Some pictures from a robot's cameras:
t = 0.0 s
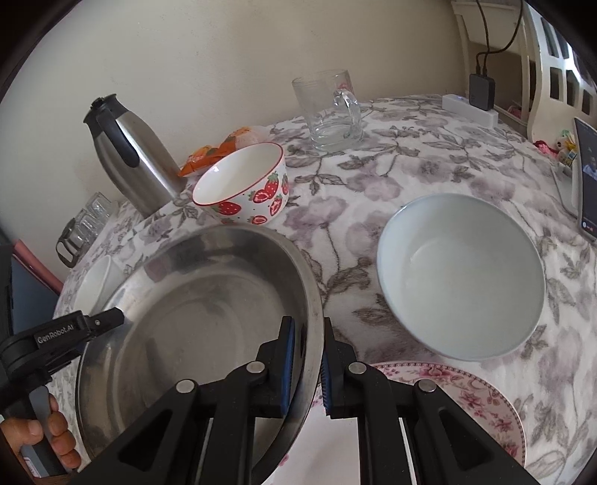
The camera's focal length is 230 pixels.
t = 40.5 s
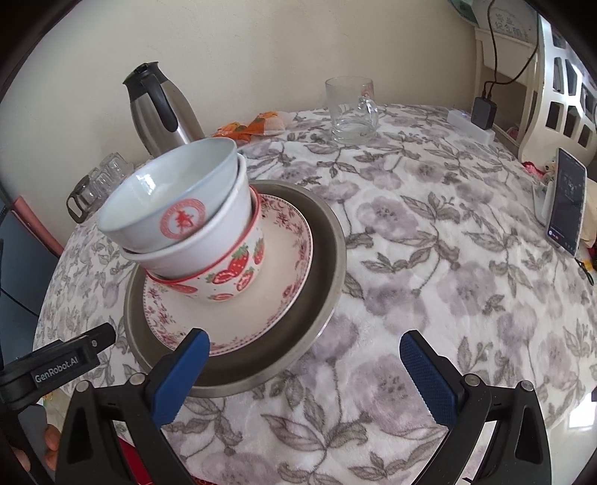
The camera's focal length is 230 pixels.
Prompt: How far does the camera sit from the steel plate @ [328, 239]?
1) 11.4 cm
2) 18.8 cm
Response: 2

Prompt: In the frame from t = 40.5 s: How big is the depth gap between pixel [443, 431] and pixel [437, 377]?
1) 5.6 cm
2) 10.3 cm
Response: 1

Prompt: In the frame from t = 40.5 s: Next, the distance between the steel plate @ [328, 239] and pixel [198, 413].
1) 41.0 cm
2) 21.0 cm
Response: 2

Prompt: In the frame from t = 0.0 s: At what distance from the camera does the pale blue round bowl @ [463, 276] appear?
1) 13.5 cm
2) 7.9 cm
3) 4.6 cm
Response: 1

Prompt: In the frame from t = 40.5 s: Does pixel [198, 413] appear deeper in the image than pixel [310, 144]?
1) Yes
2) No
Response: 2

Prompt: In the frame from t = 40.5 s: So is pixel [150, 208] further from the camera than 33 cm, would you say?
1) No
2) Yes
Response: 1

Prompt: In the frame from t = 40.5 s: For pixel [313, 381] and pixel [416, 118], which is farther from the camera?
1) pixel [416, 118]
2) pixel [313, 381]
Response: 1

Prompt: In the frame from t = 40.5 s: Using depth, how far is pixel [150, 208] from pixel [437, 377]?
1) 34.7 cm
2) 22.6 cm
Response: 2

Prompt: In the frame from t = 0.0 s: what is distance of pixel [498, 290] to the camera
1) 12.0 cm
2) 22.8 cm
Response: 1

